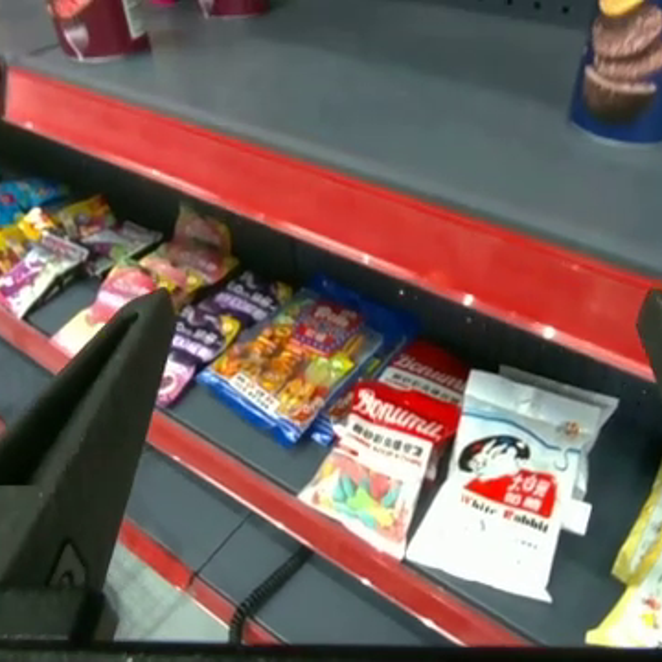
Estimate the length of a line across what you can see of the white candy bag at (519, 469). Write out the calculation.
Physical size ≈ 21.3 cm
Edges: (480, 582), (546, 393)
Size in the image = sqrt((546 - 480)^2 + (582 - 393)^2) = 200 px
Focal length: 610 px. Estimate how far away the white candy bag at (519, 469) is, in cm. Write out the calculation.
Distance = focal length * physical size / size in the image = 610 * 21.3 / 200 = 65.0 cm
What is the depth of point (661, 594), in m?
0.56
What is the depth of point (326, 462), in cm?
67.1
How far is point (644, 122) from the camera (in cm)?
33.5
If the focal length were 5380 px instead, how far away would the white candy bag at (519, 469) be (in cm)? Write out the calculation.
Distance = focal length * physical size / size in the image = 5380 * 21.3 / 200 = 573.0 cm
